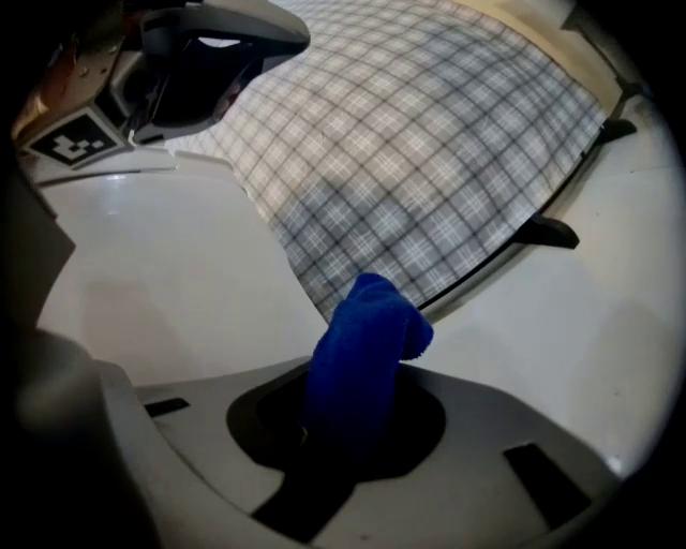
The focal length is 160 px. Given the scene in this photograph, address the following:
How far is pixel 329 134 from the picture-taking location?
0.931 feet

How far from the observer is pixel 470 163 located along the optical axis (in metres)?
0.213

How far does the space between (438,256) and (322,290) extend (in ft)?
0.843

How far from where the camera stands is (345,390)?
61mm

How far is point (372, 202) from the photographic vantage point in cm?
29.5

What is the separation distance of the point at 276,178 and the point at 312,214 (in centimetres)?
14.3

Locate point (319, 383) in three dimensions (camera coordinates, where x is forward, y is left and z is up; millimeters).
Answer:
(65, 11, -49)

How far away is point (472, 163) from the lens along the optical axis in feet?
0.693

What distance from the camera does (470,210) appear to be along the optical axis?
9.25 inches

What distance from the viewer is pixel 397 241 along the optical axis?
0.296 meters

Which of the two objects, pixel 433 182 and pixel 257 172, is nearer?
pixel 433 182

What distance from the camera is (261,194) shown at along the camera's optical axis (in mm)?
369

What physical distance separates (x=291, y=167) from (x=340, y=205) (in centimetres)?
15.9

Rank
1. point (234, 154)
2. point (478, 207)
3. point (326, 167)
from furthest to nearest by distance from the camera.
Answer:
point (234, 154)
point (326, 167)
point (478, 207)

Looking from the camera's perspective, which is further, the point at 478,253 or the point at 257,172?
the point at 257,172

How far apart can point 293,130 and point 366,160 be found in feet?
0.684

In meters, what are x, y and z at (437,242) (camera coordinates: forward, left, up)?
(0.270, -0.173, 0.059)
